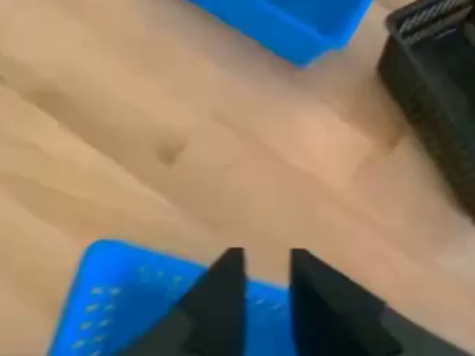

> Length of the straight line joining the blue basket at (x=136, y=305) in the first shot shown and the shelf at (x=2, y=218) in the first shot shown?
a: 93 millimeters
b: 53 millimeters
a
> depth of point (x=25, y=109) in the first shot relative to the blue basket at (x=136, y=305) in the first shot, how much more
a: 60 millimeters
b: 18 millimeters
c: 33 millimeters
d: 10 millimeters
a
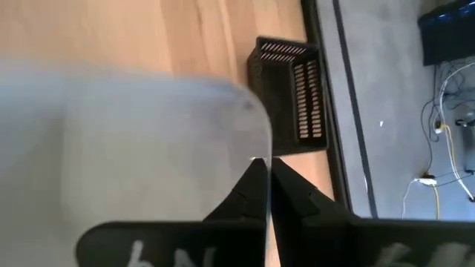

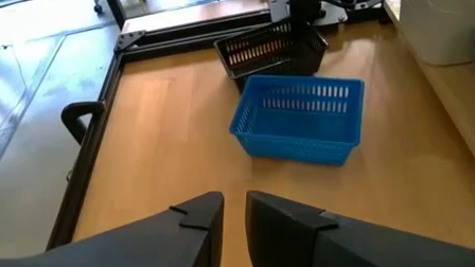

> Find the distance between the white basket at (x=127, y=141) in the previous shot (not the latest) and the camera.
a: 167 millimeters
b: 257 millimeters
b
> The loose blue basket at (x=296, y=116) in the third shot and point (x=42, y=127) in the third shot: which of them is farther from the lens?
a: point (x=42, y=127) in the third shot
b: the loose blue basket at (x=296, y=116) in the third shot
a
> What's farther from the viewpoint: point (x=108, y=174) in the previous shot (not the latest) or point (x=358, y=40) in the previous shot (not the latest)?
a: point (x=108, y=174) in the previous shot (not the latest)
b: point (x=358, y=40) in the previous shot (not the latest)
b
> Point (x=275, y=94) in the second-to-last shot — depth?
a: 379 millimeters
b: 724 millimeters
a
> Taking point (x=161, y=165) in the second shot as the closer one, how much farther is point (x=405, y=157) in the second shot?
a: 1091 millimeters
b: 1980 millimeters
b
